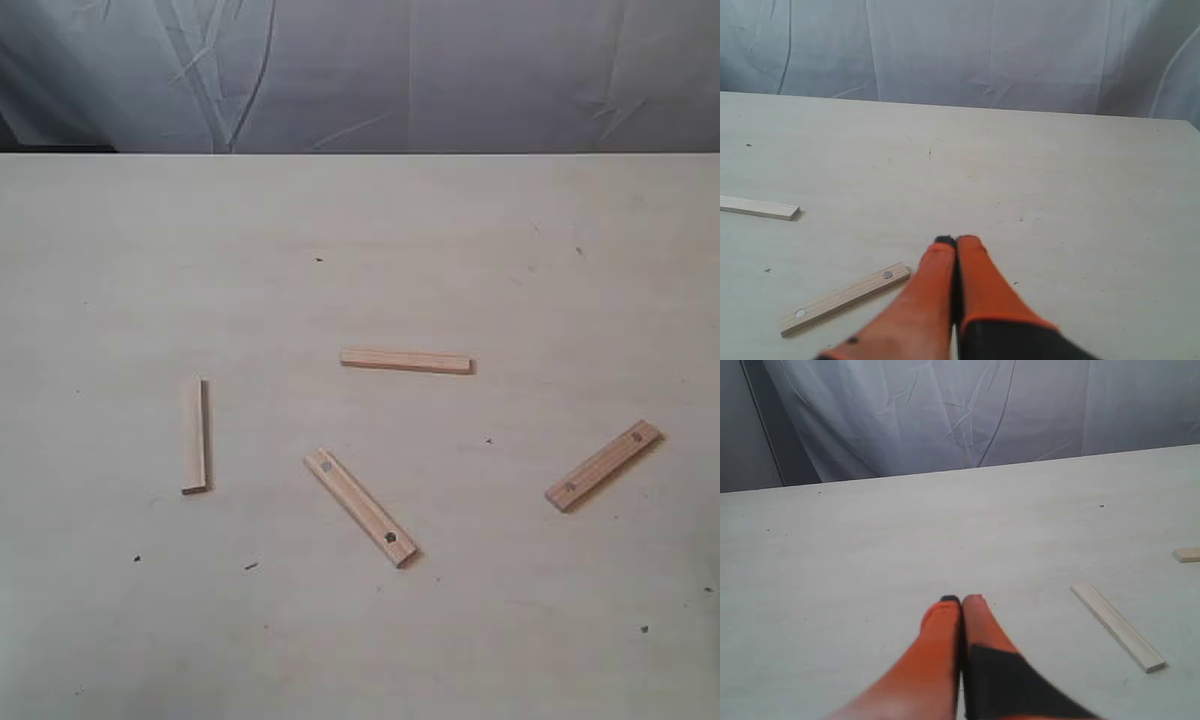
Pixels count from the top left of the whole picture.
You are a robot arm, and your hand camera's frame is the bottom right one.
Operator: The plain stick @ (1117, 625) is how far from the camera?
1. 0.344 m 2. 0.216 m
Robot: 1. 0.344 m
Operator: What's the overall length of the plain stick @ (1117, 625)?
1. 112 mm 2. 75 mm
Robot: 1. 112 mm
